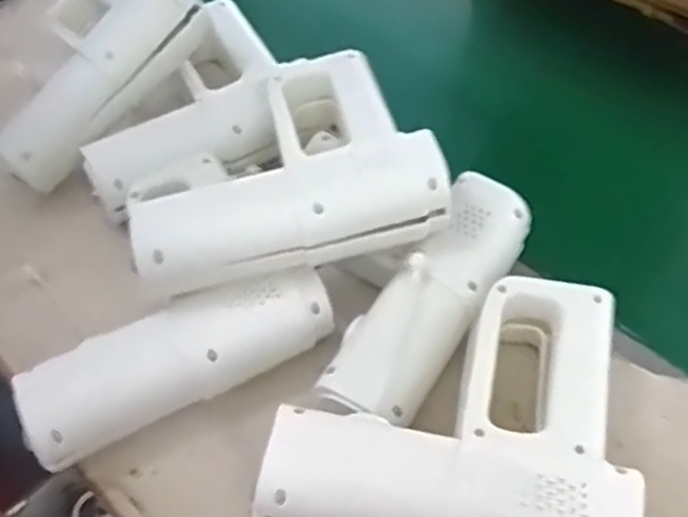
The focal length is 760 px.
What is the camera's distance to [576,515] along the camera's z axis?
408 mm

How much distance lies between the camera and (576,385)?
47.2 centimetres

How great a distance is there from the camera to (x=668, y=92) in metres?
0.895

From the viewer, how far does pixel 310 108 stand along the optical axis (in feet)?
2.037

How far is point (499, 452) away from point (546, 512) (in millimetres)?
40

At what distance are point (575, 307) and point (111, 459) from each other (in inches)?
12.69

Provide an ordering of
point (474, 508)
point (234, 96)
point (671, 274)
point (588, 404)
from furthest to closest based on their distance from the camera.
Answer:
1. point (671, 274)
2. point (234, 96)
3. point (588, 404)
4. point (474, 508)

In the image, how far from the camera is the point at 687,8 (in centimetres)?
77.2

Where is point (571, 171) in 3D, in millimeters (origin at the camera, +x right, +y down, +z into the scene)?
(284, -109, 950)

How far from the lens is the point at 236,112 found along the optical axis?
0.644 metres

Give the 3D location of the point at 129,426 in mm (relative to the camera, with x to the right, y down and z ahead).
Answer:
(-141, 110, 492)

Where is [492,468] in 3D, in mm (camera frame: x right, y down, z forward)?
(82, 116, 420)

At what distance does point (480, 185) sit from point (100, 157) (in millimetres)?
300

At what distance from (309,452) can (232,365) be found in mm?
105

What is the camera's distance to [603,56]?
89.7cm

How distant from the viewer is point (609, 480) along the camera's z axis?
16.67 inches

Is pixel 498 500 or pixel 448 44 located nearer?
pixel 498 500

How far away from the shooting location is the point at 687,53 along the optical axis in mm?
873

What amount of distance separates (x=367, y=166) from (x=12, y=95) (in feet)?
1.275

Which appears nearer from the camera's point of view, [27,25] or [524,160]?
[27,25]

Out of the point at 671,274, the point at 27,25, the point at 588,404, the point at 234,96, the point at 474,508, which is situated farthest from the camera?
the point at 671,274

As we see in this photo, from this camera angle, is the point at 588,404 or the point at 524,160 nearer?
the point at 588,404

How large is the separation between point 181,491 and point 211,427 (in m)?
0.045
